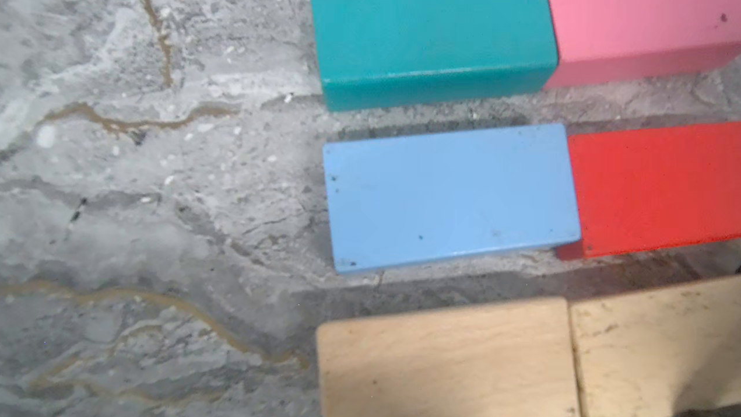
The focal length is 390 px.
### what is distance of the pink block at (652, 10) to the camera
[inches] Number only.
4.1

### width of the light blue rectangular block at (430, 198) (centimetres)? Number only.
2.8

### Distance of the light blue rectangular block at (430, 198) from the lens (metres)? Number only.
0.091

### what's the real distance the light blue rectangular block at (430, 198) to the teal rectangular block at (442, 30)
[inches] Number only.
1.5

